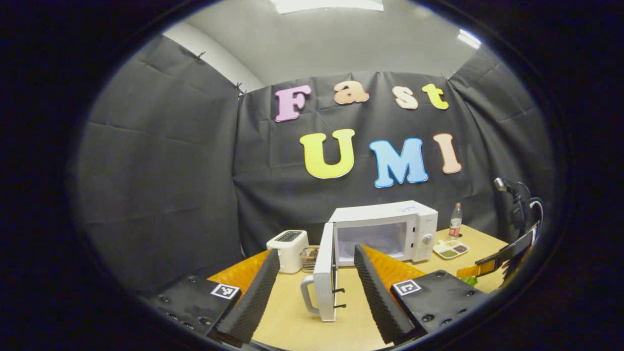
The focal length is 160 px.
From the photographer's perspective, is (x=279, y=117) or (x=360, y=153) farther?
(x=279, y=117)

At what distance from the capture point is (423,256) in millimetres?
467

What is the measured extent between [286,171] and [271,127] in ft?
1.340

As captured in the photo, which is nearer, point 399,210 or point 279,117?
point 399,210

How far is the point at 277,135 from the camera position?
1.086 meters

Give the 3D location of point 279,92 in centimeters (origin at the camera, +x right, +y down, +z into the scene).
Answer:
(-27.5, -80.5, 116.8)

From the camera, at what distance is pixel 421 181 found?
33.81 inches

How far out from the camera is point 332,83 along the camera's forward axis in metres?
1.095

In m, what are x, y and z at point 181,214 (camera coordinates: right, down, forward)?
(-0.666, 0.222, 0.587)

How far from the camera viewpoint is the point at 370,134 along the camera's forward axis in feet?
3.176

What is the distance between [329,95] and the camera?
42.34 inches

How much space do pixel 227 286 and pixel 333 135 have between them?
103.1 cm

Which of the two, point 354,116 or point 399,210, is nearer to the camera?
point 399,210

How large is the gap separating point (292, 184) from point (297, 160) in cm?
18.2

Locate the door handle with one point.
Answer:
[306,293]

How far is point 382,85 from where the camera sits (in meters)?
0.997

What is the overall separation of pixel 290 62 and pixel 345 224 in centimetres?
275.0

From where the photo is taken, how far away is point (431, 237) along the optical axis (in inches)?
18.03
